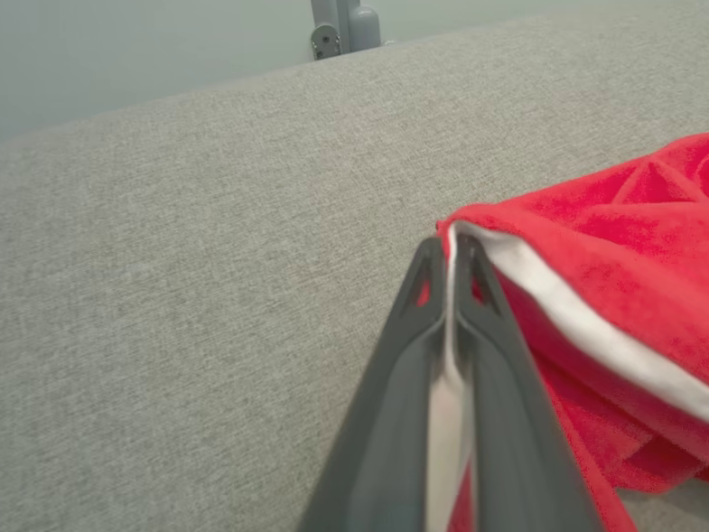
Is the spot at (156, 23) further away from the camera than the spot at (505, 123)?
yes
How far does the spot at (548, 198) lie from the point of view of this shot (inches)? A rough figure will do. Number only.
7
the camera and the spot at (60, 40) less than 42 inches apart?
yes
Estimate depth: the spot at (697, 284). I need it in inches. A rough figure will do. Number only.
5
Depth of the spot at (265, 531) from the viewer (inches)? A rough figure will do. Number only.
5
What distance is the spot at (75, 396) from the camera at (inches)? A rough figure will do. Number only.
6
